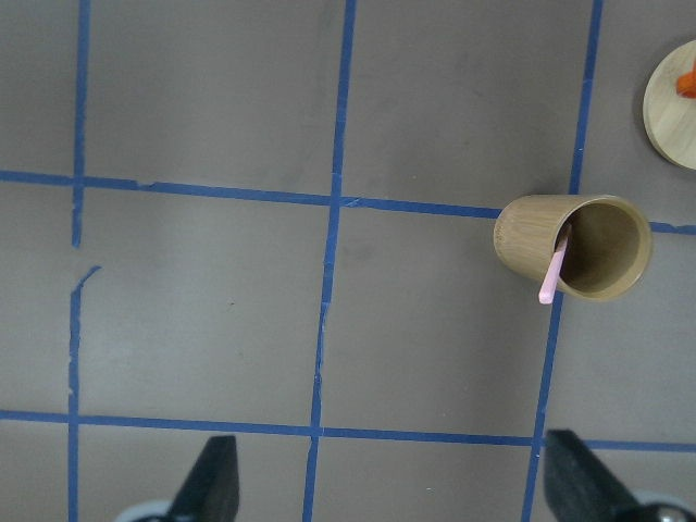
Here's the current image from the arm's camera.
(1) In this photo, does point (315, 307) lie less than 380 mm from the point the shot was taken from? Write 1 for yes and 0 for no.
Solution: 0
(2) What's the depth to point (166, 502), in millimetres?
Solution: 526 mm
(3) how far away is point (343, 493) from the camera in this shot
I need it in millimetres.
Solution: 535 mm
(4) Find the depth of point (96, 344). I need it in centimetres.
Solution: 49.9 cm
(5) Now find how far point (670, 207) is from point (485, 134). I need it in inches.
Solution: 8.1 in
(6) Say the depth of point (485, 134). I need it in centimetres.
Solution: 48.9 cm
